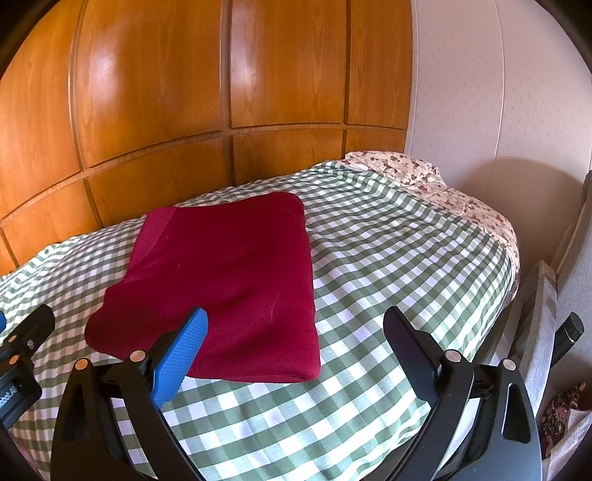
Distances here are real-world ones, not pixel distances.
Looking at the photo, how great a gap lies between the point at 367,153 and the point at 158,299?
0.73 meters

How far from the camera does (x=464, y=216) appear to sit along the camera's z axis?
473mm

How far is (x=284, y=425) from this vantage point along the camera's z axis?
146mm

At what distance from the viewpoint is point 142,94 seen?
33.8 cm

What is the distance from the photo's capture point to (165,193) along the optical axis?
19.76 inches

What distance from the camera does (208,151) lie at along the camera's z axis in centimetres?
51.0

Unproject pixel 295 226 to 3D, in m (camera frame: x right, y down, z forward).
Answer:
(0.000, -0.025, 0.266)

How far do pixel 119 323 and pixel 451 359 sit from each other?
0.728 feet

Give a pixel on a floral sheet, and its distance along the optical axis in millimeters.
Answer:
(426,173), 648 millimeters

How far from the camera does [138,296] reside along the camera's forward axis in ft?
0.56

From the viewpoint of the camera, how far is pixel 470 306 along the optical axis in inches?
9.65

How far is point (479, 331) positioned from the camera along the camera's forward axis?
23.1 cm

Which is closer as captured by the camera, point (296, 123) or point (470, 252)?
point (470, 252)

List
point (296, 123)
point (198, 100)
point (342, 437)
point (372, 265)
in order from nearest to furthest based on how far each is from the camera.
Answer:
1. point (342, 437)
2. point (372, 265)
3. point (198, 100)
4. point (296, 123)

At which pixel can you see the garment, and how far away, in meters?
[228, 273], 0.199 meters

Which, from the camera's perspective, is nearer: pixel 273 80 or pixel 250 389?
pixel 250 389

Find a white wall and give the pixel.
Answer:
(481, 93)

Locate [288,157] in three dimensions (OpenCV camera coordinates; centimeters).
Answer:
(-2.3, -26.6, 63.5)

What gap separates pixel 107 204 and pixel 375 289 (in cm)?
61.3

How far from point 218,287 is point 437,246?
14.14 inches

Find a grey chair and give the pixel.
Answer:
(542, 315)
